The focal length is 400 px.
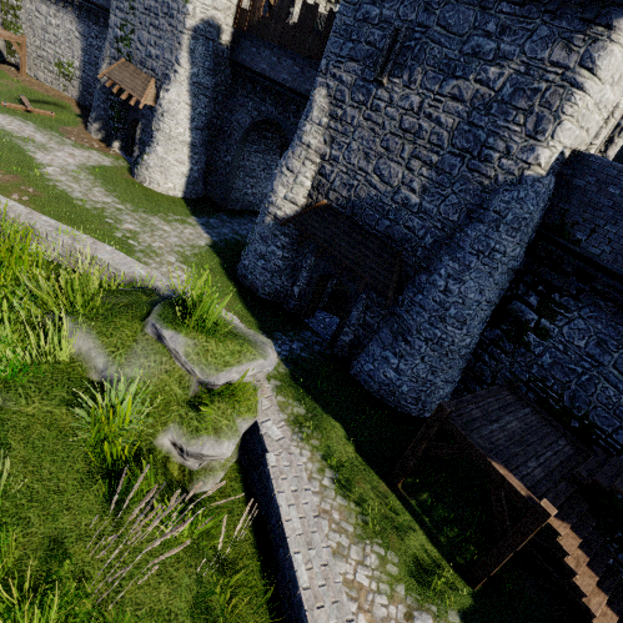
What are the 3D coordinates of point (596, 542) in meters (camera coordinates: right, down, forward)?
(6.63, 5.35, 9.05)

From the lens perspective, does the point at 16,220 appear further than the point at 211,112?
No

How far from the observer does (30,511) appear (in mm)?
4079

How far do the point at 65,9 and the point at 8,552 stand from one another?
135ft

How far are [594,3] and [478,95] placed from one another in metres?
3.29

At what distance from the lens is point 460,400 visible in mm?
10877

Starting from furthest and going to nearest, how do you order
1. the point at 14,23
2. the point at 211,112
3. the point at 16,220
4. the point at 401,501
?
1. the point at 14,23
2. the point at 211,112
3. the point at 401,501
4. the point at 16,220

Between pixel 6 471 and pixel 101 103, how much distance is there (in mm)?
31515

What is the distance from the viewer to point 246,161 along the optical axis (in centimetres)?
2565

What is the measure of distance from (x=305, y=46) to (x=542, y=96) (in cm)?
1284

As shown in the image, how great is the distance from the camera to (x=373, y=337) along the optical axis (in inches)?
618

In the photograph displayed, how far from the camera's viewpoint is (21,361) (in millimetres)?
5318

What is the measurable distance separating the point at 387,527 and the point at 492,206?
31.8 ft

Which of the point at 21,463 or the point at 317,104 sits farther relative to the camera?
the point at 317,104

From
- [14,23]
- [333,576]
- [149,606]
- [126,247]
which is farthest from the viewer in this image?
[14,23]

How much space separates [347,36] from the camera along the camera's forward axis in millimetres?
14664

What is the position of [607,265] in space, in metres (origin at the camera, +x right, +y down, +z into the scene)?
(8.62, -1.36, 11.10)

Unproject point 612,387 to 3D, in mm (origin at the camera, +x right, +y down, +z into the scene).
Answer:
(9123, 2286, 11644)

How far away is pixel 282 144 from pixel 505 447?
900 inches

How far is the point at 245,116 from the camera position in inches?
943

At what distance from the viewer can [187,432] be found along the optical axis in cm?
529

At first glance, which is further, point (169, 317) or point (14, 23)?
point (14, 23)

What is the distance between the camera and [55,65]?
33.9 m
